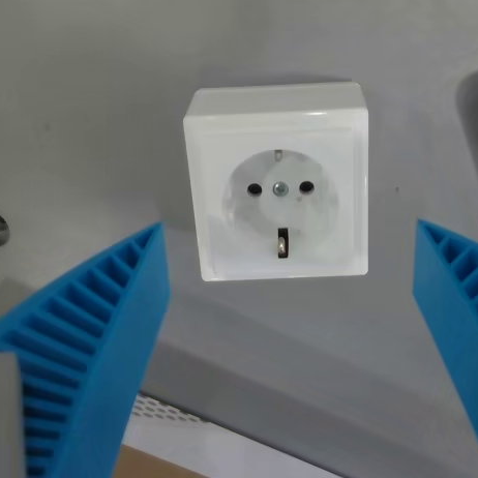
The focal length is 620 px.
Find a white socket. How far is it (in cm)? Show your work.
Pixel: (277, 154)
Endpoints: (274, 87), (282, 278)
Size in the image = sqrt((282 - 274)^2 + (278 - 87)^2) = 191 px
Real size ≈ 7.1 cm
Distance from the camera = focal length * real size / size in the image = 620 * 7.1 / 191 = 23.0 cm
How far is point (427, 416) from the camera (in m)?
0.311
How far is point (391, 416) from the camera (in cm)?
31.1
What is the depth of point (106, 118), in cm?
25.1
